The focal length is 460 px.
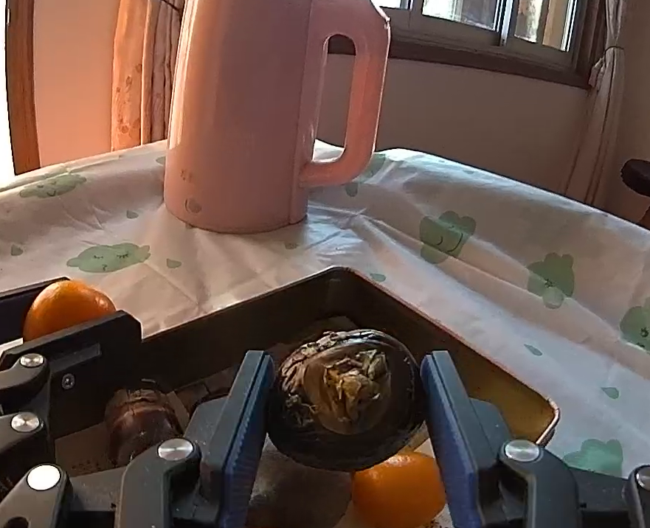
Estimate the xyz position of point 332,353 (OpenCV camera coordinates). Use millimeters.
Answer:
(2, 22, 110)

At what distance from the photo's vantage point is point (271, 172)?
370mm

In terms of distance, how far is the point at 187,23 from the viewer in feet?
1.061

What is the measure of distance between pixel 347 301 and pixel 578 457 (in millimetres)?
162

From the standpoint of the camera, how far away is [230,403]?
3.74 inches

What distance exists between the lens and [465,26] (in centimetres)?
141.1

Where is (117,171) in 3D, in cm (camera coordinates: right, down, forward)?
(-20.6, -9.0, 41.0)

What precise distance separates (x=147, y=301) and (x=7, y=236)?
158 millimetres

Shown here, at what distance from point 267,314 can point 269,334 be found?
17 millimetres

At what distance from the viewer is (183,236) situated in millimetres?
364

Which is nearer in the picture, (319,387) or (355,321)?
(319,387)

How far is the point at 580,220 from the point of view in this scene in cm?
34.2

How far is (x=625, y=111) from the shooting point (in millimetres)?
1923

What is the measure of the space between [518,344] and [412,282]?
9.5 centimetres

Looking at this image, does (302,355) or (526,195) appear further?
(526,195)

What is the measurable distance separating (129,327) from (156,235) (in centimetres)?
23.5

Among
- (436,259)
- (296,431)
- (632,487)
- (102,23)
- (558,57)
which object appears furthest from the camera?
(558,57)

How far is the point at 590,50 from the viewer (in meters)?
1.764

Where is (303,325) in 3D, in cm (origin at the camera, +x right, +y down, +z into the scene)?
(-1.3, 3.7, 26.8)

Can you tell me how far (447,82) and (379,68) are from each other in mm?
1244

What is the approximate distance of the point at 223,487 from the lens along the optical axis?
0.073 metres

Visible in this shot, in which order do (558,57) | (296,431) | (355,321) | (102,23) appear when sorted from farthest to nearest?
(558,57) → (102,23) → (355,321) → (296,431)

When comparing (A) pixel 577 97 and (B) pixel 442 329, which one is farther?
(A) pixel 577 97
